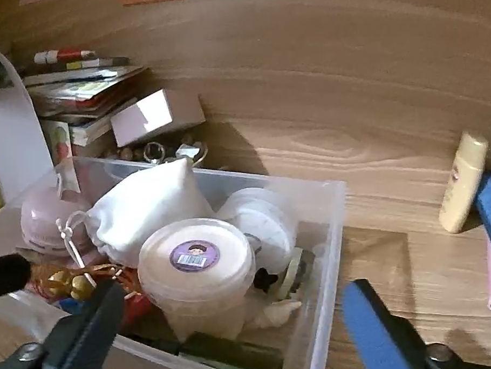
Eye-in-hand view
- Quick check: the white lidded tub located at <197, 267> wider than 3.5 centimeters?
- yes
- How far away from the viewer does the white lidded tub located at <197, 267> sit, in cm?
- Looks like 18.4 centimeters.
